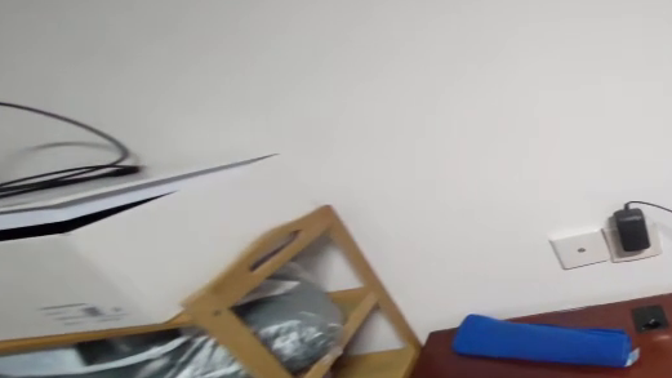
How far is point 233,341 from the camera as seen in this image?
1.783 feet

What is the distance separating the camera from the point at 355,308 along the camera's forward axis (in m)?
0.702

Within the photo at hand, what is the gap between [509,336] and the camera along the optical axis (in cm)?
65.8

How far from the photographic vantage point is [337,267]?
0.813 m

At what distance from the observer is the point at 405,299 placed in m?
1.377

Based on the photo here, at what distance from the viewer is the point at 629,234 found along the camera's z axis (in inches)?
20.07

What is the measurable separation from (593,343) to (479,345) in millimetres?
185

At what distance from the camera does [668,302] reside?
0.587 meters

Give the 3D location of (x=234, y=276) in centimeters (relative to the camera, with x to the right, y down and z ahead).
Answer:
(-8.5, 11.5, 56.0)

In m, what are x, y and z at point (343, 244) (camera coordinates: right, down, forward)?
(0.007, 0.106, 0.713)

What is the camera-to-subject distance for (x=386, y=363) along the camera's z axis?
789 millimetres

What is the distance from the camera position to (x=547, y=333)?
24.47 inches

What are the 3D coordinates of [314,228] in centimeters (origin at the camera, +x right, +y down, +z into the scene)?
(-2.5, 6.7, 66.1)
